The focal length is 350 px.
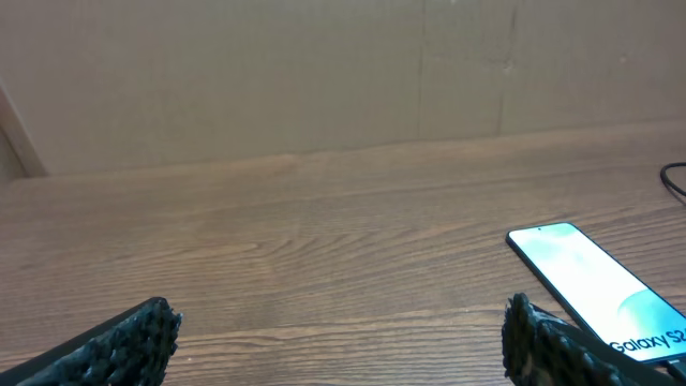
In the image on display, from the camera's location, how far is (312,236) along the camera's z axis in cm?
40.7

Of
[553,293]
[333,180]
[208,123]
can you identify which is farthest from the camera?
[208,123]

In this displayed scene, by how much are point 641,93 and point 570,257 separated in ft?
1.570

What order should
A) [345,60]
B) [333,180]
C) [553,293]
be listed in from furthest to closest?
[345,60] → [333,180] → [553,293]

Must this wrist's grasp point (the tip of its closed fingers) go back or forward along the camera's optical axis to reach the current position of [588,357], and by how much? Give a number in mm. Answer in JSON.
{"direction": "back", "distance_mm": 30}

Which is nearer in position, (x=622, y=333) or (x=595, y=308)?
(x=622, y=333)

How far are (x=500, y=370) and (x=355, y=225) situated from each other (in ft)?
0.708

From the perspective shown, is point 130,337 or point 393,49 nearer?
point 130,337

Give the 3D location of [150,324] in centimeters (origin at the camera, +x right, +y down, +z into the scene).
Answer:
(-4.8, 3.2, 8.5)

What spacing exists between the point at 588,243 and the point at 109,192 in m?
0.650

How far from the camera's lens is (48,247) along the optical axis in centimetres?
43.1

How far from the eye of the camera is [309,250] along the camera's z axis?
1.265 feet

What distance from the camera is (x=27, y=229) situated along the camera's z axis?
471mm

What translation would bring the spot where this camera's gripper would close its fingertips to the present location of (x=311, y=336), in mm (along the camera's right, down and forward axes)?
(-26, 85, 194)

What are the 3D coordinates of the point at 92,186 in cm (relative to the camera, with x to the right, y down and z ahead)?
(-41.8, -1.3, 57.5)

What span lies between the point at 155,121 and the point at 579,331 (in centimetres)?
65.2

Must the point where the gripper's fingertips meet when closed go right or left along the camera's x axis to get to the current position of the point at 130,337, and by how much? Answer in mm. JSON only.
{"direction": "left", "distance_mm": 47}

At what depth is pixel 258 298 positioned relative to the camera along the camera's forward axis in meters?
0.330

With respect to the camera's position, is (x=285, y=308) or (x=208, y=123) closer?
(x=285, y=308)

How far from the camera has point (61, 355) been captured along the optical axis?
0.062m

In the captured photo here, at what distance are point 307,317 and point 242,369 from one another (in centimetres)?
6.5

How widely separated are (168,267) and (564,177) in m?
0.519

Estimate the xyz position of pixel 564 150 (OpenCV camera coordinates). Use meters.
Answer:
(0.350, -0.068, 0.550)

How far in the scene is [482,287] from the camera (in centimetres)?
31.9

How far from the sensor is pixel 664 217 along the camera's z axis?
0.387 m

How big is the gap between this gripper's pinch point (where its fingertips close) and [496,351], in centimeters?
22.3

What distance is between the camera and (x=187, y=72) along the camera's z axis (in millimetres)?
553
